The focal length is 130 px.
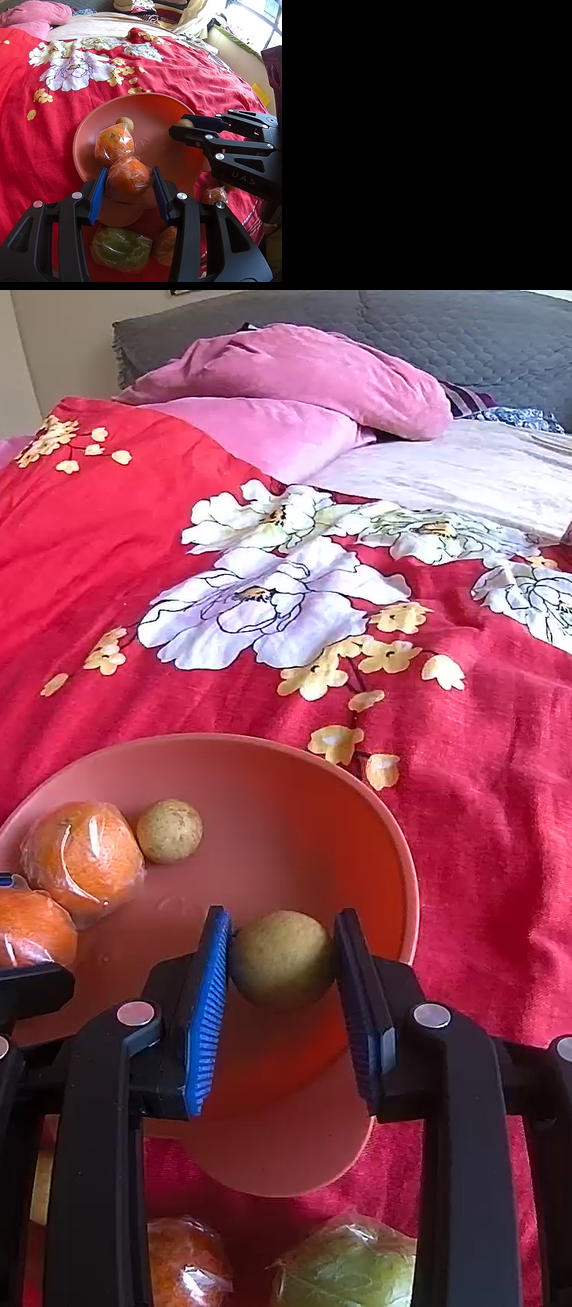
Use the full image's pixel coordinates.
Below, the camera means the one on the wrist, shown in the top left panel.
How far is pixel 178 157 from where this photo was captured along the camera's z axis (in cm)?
15.9

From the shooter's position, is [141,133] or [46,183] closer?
[46,183]

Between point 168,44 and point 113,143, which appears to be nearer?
point 113,143

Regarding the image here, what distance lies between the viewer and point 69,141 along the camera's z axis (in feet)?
0.442

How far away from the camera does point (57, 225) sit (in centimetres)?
9.1

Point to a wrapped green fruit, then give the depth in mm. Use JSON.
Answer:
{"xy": [120, 249], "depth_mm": 79}

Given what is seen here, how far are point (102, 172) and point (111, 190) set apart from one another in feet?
0.054

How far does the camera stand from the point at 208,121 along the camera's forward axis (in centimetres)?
14.1

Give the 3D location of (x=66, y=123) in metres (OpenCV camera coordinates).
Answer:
(-0.091, -0.022, 0.145)

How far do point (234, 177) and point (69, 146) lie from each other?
0.155 m

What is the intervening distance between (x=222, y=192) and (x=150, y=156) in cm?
10.1

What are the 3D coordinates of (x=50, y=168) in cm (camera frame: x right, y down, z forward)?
(-9.3, 2.9, 11.4)

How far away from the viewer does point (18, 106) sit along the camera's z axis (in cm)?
13.7

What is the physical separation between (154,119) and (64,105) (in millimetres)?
127

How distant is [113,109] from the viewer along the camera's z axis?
15.9 cm

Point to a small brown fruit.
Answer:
(126, 123)

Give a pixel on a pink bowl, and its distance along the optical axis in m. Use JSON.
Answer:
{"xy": [150, 113], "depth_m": 0.179}

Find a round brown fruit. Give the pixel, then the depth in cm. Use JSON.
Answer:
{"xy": [185, 123], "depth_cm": 14.7}

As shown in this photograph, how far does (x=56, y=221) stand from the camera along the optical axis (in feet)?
0.195

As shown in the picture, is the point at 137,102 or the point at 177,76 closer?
the point at 137,102

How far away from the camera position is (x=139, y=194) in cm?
9.6
